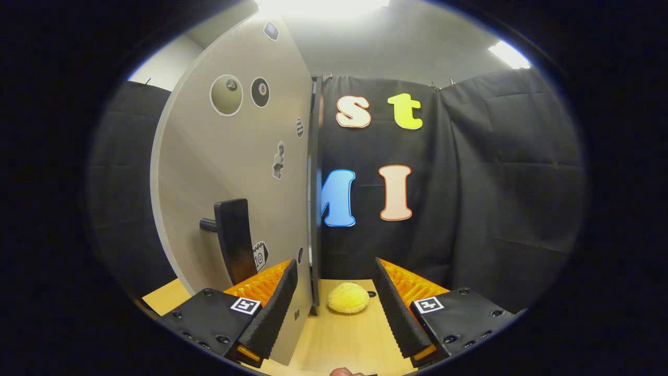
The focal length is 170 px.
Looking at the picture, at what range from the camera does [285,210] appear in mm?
313

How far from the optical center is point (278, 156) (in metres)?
0.276

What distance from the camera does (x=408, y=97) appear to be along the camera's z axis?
0.818m

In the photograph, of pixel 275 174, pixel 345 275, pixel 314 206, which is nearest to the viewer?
pixel 275 174

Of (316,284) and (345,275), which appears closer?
(316,284)

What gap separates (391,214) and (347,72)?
1.095 meters

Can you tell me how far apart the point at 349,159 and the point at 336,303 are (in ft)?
2.538

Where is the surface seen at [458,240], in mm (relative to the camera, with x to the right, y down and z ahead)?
(578, 251, 648)

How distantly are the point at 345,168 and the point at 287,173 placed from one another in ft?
1.882

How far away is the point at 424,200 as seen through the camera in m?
0.824

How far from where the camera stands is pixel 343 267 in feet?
2.932

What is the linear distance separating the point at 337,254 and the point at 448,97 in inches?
49.89

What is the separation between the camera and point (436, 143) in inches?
31.47

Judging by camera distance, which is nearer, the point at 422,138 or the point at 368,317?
the point at 368,317

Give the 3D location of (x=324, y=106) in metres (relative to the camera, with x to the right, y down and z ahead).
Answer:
(-0.079, -0.569, 0.846)

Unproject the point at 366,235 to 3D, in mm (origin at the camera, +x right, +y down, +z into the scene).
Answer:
(143, 247, 868)

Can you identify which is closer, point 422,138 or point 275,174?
point 275,174

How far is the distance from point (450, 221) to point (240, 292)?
0.914m

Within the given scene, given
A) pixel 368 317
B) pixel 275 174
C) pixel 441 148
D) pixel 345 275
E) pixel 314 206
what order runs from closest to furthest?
pixel 275 174 < pixel 314 206 < pixel 368 317 < pixel 441 148 < pixel 345 275

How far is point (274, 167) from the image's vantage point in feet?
0.863

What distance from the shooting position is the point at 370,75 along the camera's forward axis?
34.25 inches

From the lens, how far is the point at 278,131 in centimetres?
26.3

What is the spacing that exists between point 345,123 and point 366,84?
37.3 cm
